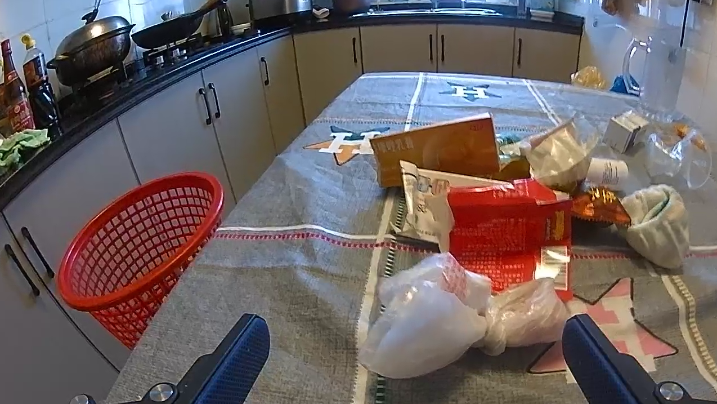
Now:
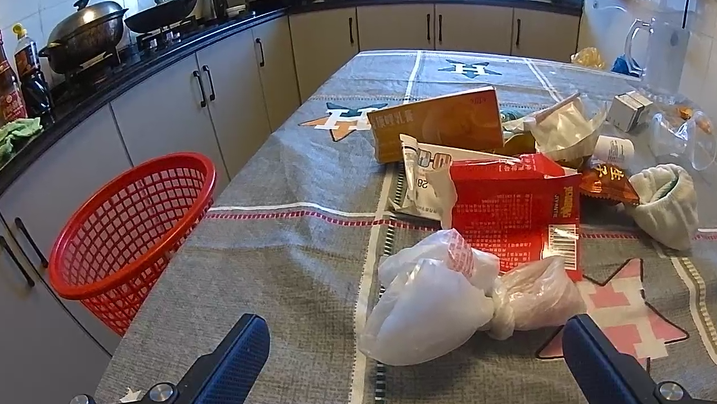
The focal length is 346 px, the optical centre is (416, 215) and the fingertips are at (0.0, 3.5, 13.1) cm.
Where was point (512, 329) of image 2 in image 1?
[504, 346]
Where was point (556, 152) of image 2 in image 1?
[549, 177]
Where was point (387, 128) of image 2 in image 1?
[388, 154]
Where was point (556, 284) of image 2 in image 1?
[545, 304]
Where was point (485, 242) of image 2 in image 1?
[480, 264]
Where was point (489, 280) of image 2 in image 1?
[482, 300]
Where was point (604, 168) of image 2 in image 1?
[597, 191]
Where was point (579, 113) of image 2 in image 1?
[573, 138]
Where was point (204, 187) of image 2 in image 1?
[211, 207]
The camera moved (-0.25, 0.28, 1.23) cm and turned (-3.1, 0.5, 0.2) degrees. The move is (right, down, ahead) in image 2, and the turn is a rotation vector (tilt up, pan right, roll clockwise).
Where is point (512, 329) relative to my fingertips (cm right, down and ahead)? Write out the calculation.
Same point in image 1: (504, 346)
Lens distortion: small
Without the rotation = (504, 346) rotated by (3.1, -0.5, -0.2) degrees = (500, 324)
Parallax in x = 500 − 512 = -12 px
Pixels from centre = 500 − 416 = 84 px
Depth = (focal length × move right − pixels from centre × move ahead) ÷ parallax = (346 × (-0.25) − 84 × 1.23) ÷ (-12) = (-86.5 − 103.32) ÷ (-12) = -189.82 ÷ (-12) = 15.8 cm
Right of the camera ≈ 4.7 cm
Down from the camera ≈ 5.6 cm
From the fingertips = (right, down, depth) − fingertips = (4.7, 5.6, 15.8) − (0.0, 3.5, 13.1) = (4.7, 2.1, 2.7) cm
Between the fingers? no
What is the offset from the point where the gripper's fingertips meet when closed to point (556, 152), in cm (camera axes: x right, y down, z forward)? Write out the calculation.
Same point in image 1: (549, 177)
Lens distortion: too large to triangulate
Depth ≈ 21.9 cm
Right of the camera ≈ 9.5 cm
Down from the camera ≈ -4.2 cm
From the fingertips = (right, down, depth) − fingertips = (9.5, -4.2, 21.9) − (0.0, 3.5, 13.1) = (9.5, -7.7, 8.8) cm
Between the fingers? no
